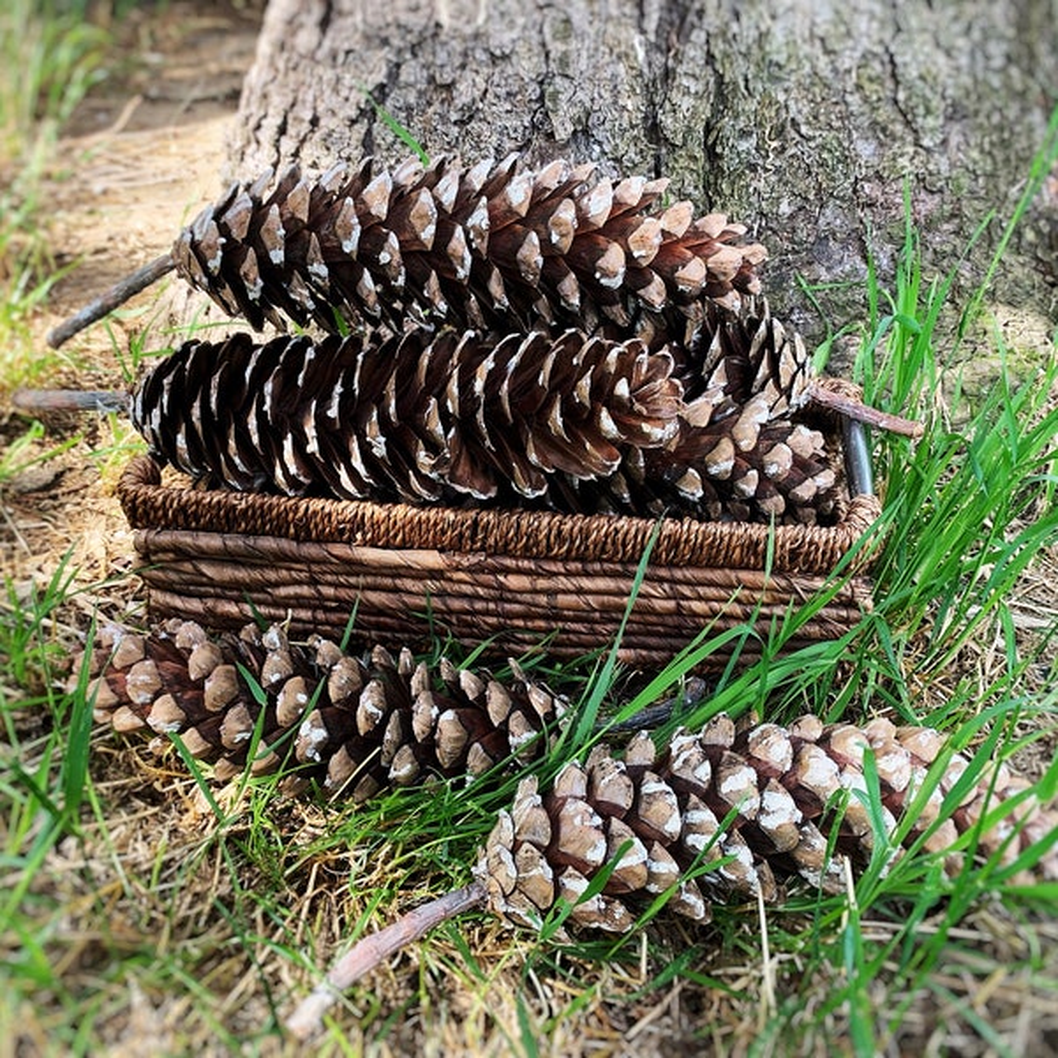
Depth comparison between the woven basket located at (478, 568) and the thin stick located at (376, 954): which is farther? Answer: woven basket
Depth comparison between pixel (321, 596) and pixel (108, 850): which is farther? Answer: pixel (321, 596)
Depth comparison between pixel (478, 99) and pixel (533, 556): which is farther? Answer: pixel (478, 99)
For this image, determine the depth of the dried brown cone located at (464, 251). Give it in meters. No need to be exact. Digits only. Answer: 0.46
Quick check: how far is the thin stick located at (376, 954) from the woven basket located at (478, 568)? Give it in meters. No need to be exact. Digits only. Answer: 0.11
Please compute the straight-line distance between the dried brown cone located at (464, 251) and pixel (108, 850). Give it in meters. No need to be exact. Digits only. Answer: 0.18
